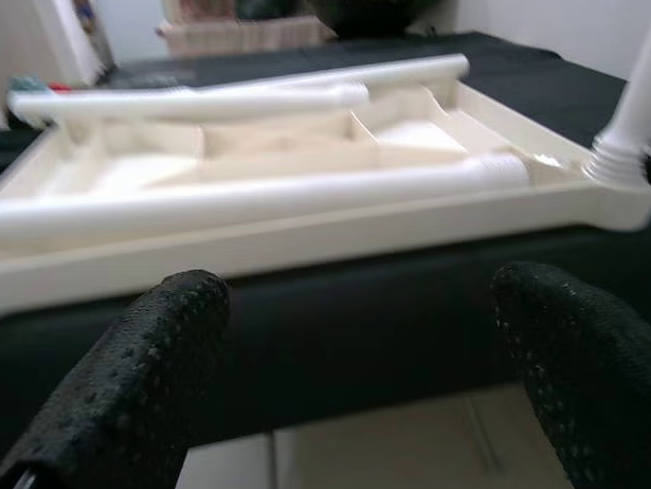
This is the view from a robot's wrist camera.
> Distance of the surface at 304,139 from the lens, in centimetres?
43 cm
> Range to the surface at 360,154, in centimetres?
38 cm
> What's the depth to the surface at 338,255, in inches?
11 in
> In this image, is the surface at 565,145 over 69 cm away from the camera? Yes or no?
No
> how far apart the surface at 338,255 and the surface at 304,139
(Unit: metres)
0.19 m
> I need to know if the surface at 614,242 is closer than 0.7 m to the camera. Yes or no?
Yes
